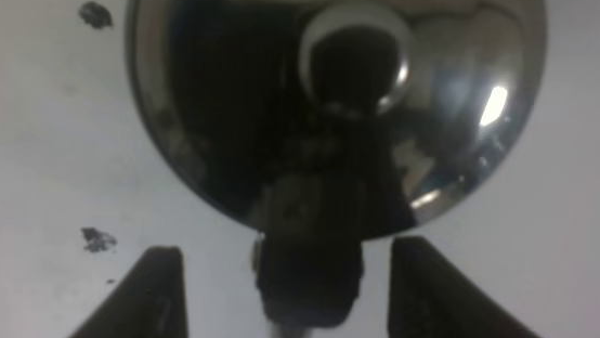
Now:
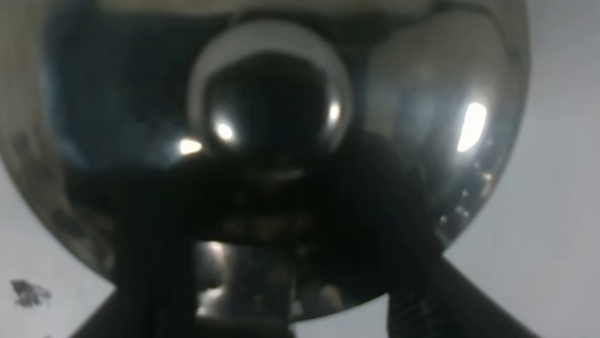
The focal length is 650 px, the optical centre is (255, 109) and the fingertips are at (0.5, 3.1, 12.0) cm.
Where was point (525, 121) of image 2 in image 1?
[536, 107]
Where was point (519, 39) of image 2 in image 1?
[537, 39]
